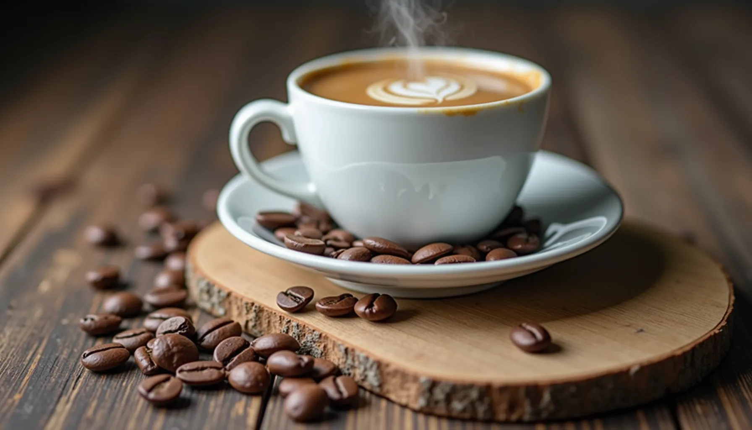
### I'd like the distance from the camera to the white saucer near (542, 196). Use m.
Around 0.525 meters.

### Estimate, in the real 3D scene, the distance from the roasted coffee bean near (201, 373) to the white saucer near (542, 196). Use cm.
About 16.4 centimeters.

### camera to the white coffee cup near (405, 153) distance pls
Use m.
Roughly 0.455 meters.

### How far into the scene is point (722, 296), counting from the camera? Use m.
About 0.460 meters.

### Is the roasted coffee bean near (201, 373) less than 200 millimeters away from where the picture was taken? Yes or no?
No

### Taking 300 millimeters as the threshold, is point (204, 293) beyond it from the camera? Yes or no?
Yes

